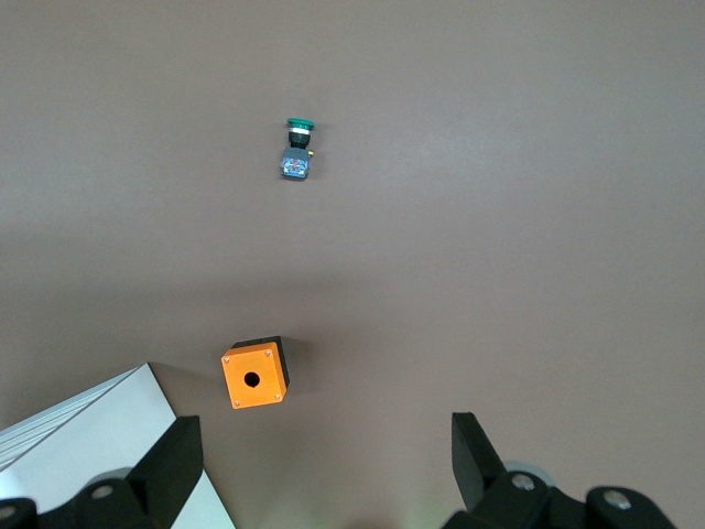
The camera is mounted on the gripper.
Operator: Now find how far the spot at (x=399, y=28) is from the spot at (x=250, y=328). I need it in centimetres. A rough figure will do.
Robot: My estimate is 48 cm.
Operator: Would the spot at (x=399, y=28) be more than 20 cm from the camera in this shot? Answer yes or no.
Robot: yes
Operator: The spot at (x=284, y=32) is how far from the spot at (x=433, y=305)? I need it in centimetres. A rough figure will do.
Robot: approx 44 cm
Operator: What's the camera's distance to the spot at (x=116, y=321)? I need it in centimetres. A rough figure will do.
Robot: Around 65 cm.
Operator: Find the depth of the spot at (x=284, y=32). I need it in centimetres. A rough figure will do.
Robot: 58 cm from the camera.
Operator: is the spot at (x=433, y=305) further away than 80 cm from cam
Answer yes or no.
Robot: no
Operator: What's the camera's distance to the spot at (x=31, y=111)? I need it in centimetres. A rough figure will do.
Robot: About 60 cm.
